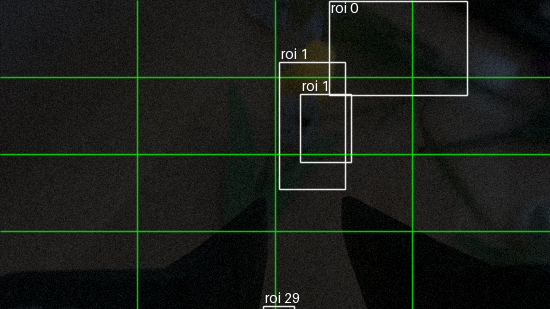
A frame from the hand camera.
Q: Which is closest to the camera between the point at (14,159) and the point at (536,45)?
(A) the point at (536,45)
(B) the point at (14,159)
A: (B) the point at (14,159)
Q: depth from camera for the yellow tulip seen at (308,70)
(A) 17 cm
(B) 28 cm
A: (A) 17 cm
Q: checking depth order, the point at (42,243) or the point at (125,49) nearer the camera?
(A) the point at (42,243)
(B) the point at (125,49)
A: (A) the point at (42,243)
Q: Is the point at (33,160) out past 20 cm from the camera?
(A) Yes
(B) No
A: (B) No
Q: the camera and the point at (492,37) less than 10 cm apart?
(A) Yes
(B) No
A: (B) No
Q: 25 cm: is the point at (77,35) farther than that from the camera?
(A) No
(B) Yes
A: (A) No
